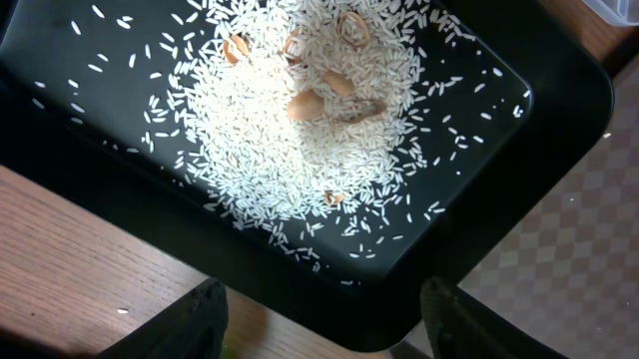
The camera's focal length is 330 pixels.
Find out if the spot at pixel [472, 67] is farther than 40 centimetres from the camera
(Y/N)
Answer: N.
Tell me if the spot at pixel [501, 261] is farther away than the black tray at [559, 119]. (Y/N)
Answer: Y.
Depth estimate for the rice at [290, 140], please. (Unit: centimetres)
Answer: 17.8
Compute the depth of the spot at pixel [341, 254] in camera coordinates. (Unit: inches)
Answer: 8.2
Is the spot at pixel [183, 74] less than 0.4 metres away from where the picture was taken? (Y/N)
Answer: Y.
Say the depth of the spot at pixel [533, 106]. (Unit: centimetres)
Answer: 18.0
